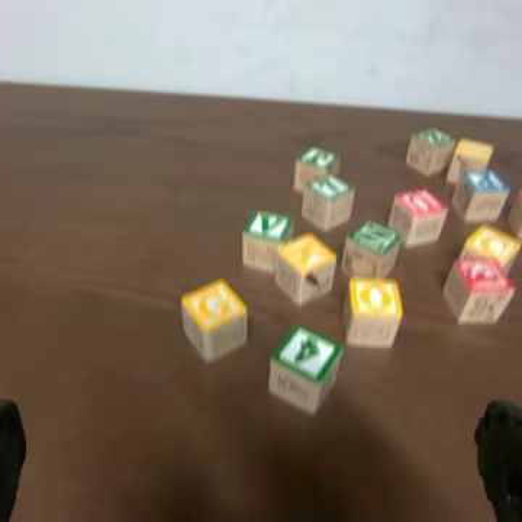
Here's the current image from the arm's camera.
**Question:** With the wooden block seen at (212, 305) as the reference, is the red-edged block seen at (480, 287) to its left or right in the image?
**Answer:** right

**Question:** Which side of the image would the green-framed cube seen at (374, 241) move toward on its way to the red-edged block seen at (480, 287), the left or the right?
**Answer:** right

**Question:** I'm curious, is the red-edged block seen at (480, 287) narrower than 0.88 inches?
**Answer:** no

